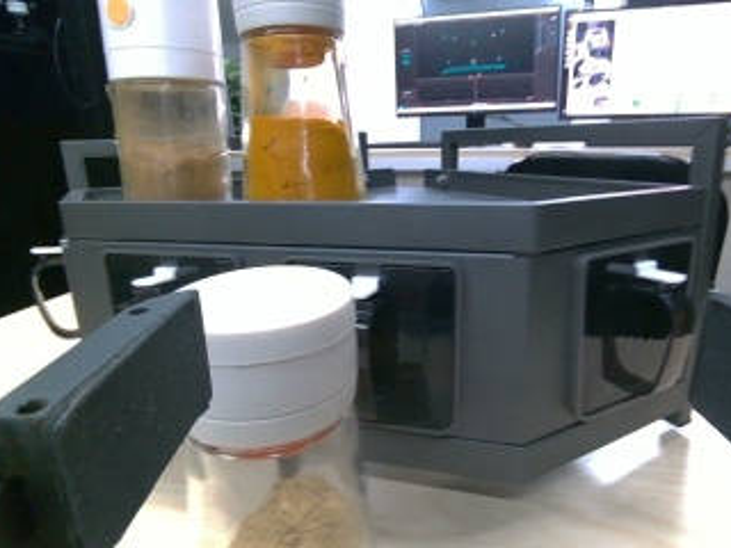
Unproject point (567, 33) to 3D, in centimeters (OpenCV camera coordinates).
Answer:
(70.1, -83.6, 166.7)

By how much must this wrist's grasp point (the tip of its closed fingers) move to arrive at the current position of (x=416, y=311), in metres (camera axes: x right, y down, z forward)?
(0.005, 0.009, 0.101)

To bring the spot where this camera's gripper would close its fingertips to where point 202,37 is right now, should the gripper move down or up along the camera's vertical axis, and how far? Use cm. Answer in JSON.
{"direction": "up", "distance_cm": 13.2}

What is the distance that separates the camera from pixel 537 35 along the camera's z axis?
1.744m

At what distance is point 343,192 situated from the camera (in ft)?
0.841

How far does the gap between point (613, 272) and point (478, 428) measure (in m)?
0.093

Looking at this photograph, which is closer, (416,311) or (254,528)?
(254,528)

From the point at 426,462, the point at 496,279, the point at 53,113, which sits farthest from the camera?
the point at 53,113

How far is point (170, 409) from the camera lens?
0.268 ft

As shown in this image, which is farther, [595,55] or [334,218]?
[595,55]

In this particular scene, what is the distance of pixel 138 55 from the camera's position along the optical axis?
0.850 feet

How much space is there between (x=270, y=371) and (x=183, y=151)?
0.188m

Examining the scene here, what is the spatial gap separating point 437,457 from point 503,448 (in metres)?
0.031

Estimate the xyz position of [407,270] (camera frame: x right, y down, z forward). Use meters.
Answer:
(0.018, -0.001, 0.209)

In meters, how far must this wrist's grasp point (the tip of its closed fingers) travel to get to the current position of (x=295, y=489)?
0.069

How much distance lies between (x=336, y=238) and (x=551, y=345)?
0.105 meters

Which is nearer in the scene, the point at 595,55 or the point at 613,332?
the point at 613,332

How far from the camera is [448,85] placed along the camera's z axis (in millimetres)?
1885

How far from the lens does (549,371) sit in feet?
0.699

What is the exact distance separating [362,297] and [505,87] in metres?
1.837

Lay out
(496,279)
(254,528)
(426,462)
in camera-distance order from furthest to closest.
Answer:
(426,462), (496,279), (254,528)

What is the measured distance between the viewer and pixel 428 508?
0.797 feet

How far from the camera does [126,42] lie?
258mm

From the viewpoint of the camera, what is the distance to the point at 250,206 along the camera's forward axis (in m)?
0.230

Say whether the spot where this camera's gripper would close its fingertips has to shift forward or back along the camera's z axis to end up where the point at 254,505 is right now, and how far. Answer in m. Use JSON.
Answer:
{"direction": "forward", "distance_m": 0.025}

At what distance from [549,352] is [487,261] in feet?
0.168

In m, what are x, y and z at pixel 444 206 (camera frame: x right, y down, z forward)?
(0.032, -0.027, 0.201)
